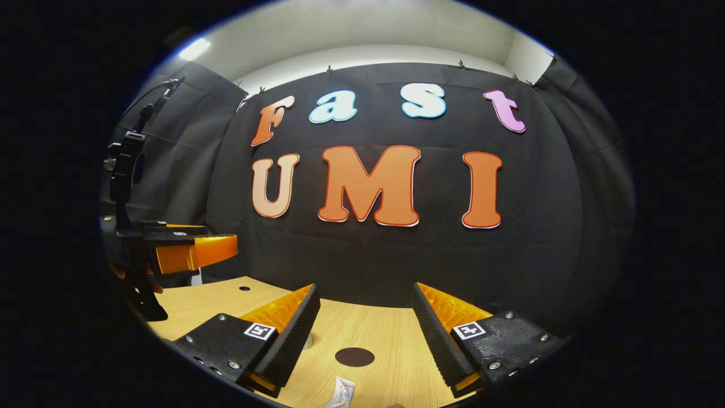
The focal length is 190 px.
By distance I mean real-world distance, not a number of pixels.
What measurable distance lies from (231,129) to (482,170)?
1203 millimetres

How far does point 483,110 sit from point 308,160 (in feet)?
2.326

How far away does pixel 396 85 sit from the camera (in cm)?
57.8

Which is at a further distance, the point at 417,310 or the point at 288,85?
the point at 288,85

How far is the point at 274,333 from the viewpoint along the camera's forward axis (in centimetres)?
6.4

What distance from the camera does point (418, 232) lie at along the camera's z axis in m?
0.529

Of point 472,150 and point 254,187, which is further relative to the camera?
point 254,187

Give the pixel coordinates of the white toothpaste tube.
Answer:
(341, 392)

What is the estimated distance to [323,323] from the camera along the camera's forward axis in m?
0.412

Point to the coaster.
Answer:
[354, 356]

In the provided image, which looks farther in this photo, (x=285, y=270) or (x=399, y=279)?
(x=285, y=270)

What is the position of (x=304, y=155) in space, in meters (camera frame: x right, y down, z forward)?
(-0.229, -0.230, 0.632)

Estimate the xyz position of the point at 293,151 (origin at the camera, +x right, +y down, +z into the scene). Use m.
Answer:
(-0.284, -0.262, 0.648)

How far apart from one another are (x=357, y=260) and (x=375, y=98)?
0.692 m

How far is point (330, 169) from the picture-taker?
1.963ft

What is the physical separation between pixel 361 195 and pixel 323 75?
0.782 metres

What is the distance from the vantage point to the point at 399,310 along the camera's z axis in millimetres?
524

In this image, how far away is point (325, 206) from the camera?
0.603 metres

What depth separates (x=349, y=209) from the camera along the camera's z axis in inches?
22.95
